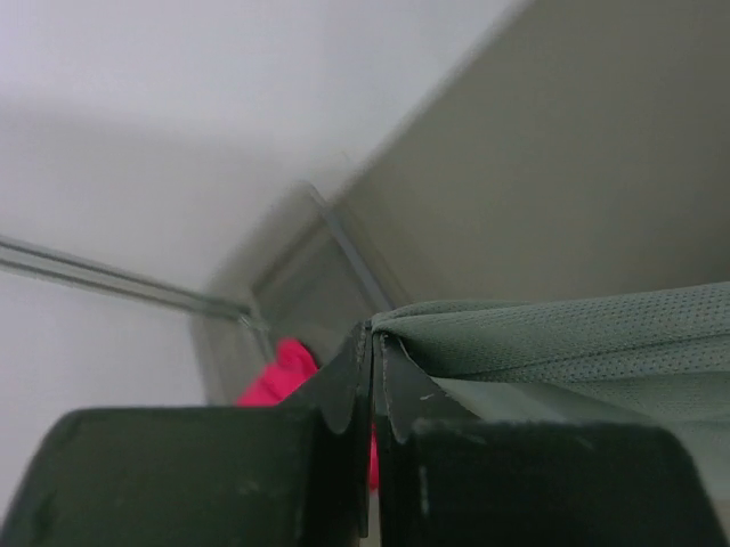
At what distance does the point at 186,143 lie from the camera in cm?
56.1

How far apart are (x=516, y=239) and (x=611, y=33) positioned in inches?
10.58

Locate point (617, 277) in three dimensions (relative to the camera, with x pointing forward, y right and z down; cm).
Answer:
(44.1, 24.6, 0.3)

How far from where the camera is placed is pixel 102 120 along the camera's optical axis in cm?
50.0

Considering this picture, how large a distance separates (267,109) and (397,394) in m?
0.56

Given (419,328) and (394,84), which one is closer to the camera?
(419,328)

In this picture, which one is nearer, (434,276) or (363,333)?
(363,333)

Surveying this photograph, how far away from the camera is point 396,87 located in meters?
0.63

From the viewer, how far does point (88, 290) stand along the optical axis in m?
0.61

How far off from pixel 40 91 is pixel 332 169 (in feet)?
1.20

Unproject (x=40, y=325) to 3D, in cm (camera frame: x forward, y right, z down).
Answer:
(52.8, -39.6, 6.1)

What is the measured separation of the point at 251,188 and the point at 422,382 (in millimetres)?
604

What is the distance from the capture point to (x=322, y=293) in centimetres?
68.1

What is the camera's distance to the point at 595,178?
18.95 inches

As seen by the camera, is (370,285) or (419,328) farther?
(370,285)

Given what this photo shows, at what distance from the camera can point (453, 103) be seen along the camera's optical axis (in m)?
0.63

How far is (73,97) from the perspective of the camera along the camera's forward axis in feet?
1.55

